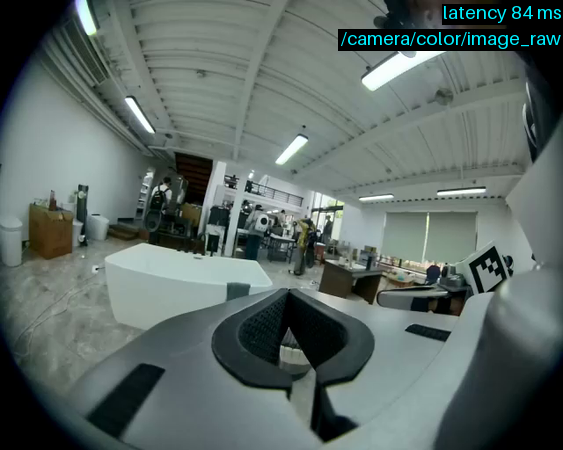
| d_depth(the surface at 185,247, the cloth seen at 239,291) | 6.8 ft |
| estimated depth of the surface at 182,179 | 10.5 ft |
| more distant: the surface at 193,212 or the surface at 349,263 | The surface at 193,212 |
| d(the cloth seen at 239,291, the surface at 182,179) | 12.9 ft |
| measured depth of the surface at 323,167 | 11.2 ft |
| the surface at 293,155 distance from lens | 10.2 ft |
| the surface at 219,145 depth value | 10.1 ft |
